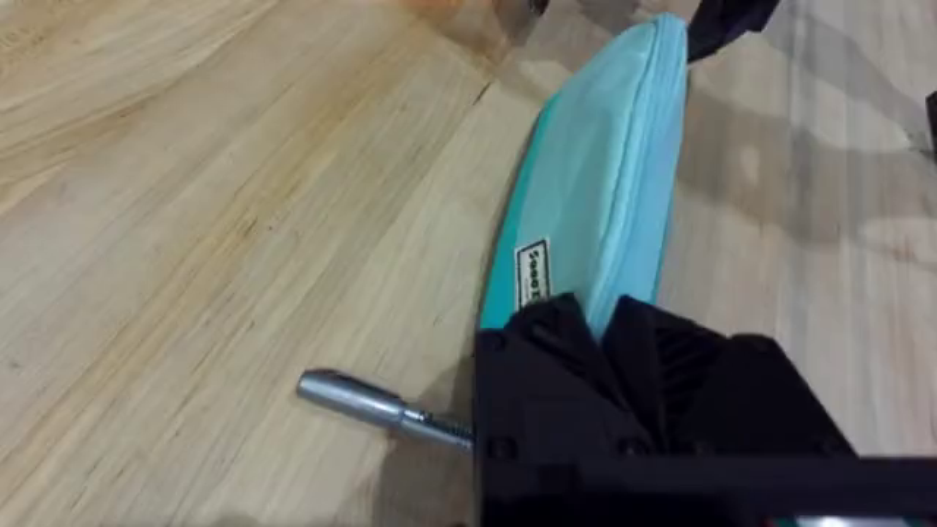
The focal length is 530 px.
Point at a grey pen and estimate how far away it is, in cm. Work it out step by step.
Position in the image: (359, 398)
Opposite edges: (380, 426), (393, 392)
Size in the image = √((393 - 380)² + (426 - 392)²) = 36 px
Physical size ≈ 1.5 cm
Distance from the camera = focal length × physical size / size in the image = 530 × 1.5 / 36 = 22.1 cm
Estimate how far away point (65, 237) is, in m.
0.225
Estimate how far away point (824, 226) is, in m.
0.387
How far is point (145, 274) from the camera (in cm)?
22.8
